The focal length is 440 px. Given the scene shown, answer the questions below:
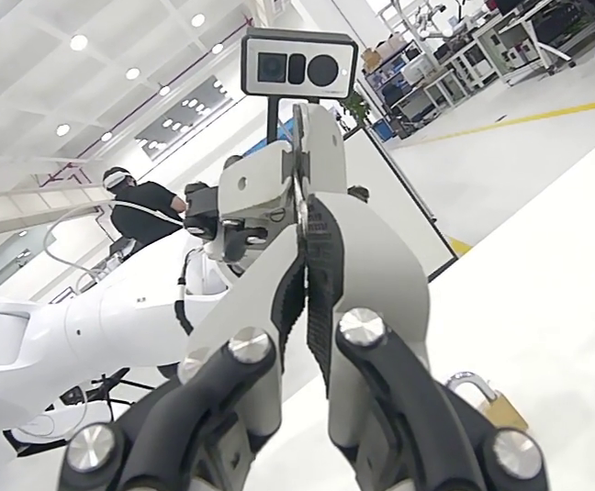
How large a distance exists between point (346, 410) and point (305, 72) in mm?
205

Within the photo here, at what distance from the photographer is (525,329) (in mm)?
375

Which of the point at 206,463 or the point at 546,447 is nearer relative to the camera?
the point at 206,463

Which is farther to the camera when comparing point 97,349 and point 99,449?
point 97,349

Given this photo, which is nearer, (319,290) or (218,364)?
(218,364)

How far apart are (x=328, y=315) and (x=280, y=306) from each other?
0.01 meters

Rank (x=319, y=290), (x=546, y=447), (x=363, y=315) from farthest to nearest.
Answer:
(x=546, y=447), (x=319, y=290), (x=363, y=315)

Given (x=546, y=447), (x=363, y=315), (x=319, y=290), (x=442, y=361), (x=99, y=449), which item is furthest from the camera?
(x=442, y=361)

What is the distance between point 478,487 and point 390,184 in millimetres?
2073

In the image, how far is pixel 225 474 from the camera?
8.1 centimetres

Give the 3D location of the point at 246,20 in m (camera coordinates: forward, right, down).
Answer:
(6.137, -0.715, -3.258)

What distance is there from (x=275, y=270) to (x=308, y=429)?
0.42 metres

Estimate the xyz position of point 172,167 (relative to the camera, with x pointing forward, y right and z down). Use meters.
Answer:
(5.961, -1.706, -1.093)

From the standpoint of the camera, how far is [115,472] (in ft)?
0.22

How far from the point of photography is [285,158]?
145mm

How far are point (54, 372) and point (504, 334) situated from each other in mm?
399

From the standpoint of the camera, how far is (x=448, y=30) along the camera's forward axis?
560.0 cm

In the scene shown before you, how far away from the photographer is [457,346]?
1.388 ft

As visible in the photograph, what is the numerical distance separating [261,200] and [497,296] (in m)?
0.36

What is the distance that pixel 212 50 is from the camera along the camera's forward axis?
19.875 ft

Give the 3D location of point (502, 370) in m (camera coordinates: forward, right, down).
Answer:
(0.354, 0.162, 0.097)

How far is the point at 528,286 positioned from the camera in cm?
42.2

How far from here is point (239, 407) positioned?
0.08 m
